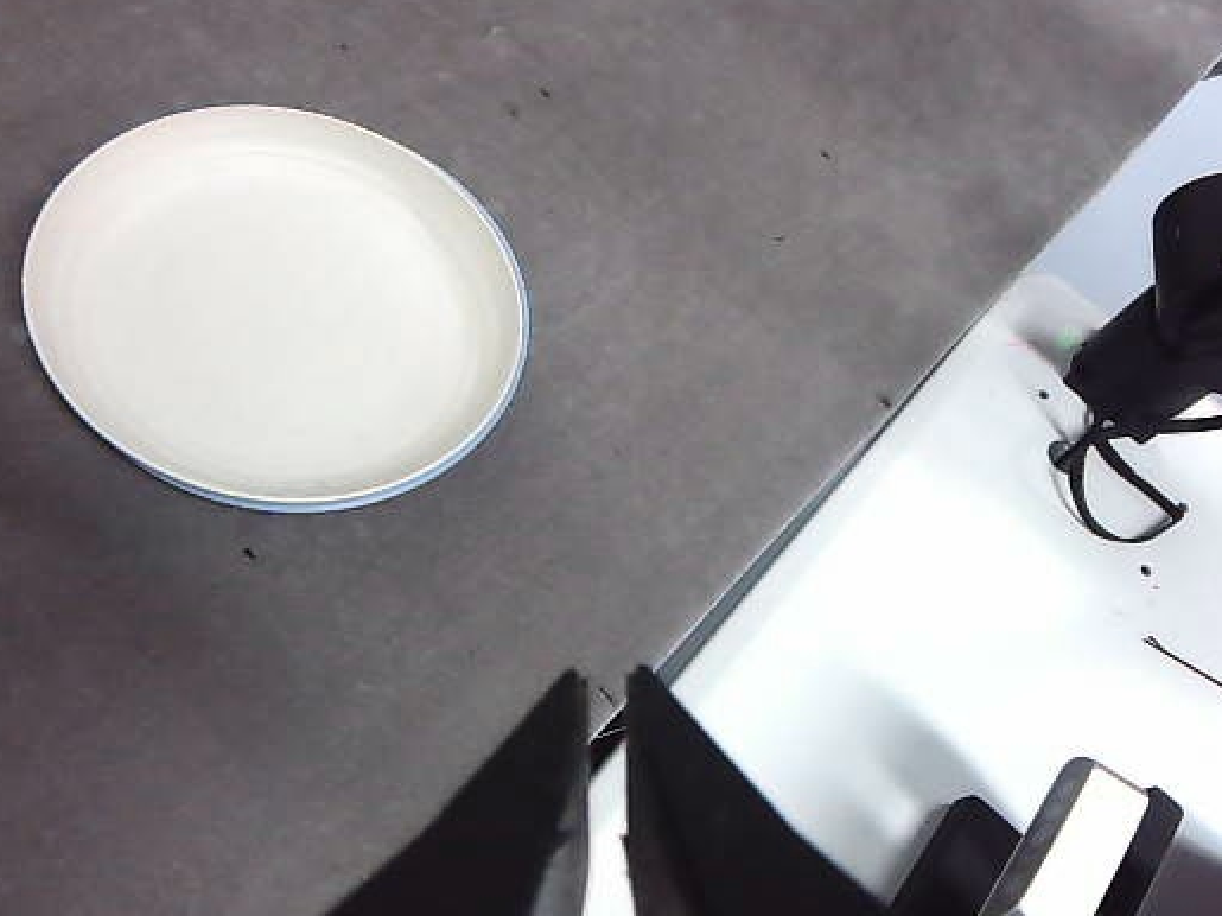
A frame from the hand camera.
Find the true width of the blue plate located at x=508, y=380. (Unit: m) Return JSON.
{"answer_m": 0.210}

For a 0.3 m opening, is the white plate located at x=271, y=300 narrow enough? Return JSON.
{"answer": true}

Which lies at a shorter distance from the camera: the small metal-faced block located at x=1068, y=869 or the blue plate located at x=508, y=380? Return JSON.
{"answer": "small metal-faced block"}

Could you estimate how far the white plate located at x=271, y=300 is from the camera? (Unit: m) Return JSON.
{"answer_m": 0.489}

